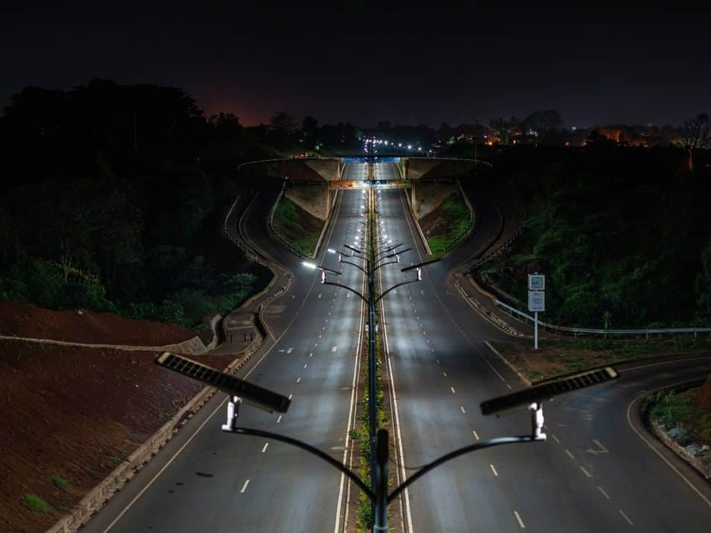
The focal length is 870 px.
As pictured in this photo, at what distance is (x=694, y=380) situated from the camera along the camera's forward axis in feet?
158

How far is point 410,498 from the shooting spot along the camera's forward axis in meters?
29.7

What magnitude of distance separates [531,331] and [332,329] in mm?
15373

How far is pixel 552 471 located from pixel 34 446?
61.5ft

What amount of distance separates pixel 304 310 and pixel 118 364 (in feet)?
107

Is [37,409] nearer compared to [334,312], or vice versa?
[37,409]

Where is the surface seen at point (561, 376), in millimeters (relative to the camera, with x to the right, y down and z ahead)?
(11384, 6095, 48009)

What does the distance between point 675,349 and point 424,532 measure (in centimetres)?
3696

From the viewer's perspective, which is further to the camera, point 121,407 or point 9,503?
point 121,407

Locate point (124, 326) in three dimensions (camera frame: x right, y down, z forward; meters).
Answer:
(-14.11, 3.68, 52.83)

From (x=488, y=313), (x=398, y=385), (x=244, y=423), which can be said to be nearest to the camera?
(x=244, y=423)

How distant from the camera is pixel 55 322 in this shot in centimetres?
4489

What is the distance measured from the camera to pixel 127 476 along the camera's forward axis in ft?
104

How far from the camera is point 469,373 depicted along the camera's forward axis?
51631 mm

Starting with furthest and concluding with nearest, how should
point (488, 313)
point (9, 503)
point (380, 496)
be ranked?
point (488, 313), point (9, 503), point (380, 496)

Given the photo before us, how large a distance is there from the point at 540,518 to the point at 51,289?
36.1 m

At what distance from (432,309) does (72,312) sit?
35009 mm

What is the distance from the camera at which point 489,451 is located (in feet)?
115

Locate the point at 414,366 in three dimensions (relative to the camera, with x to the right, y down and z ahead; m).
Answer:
(3.69, 6.29, 54.25)

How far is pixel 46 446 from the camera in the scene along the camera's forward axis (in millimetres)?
30912

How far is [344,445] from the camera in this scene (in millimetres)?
36218

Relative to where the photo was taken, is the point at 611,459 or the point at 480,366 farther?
the point at 480,366

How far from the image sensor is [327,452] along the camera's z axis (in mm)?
34999
